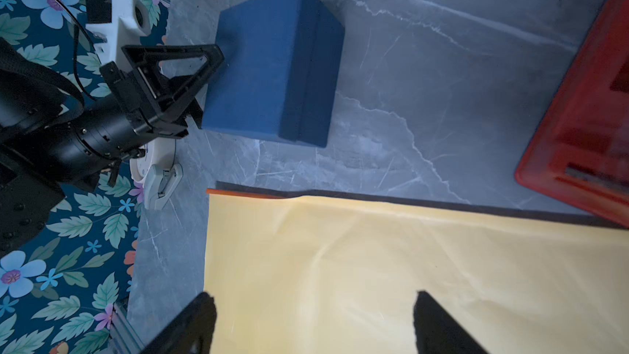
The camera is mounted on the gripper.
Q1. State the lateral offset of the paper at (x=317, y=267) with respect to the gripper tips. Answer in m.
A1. Right 0.012 meters.

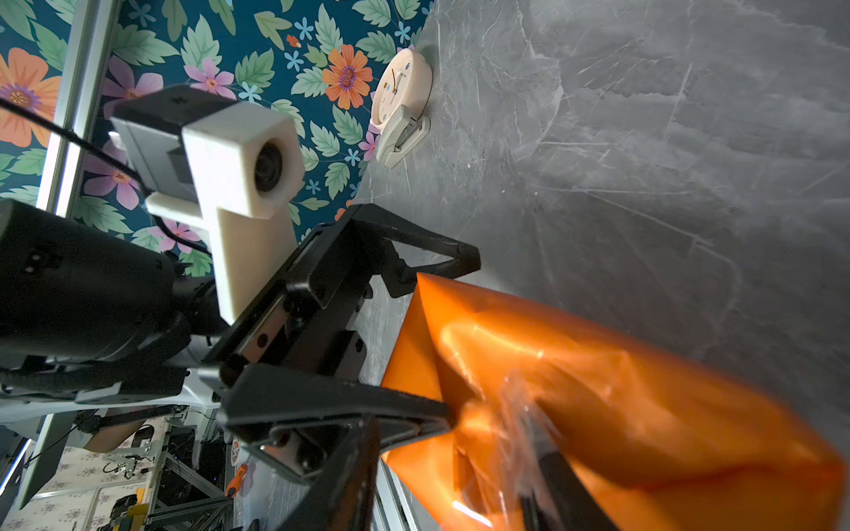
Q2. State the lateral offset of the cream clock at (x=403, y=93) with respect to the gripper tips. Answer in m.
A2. Left 0.057 meters.

